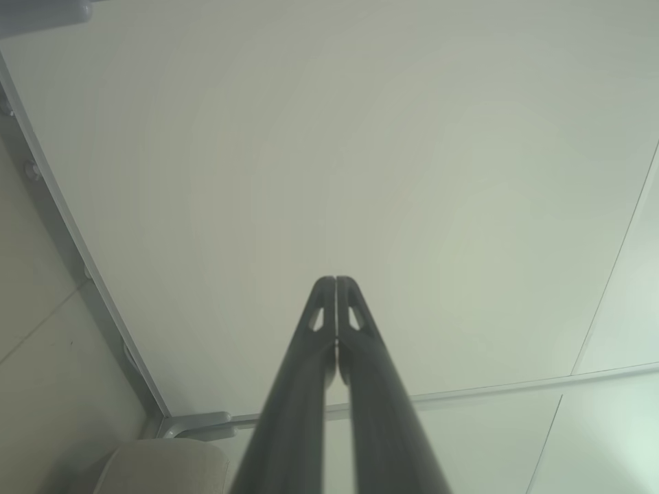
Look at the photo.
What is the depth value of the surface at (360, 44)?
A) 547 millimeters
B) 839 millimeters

A) 547 millimeters

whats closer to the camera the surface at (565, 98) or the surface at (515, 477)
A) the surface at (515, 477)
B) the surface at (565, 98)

B) the surface at (565, 98)

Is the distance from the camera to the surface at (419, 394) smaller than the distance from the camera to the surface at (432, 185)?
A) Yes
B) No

B) No

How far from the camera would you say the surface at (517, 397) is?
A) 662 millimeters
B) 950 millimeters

B) 950 millimeters

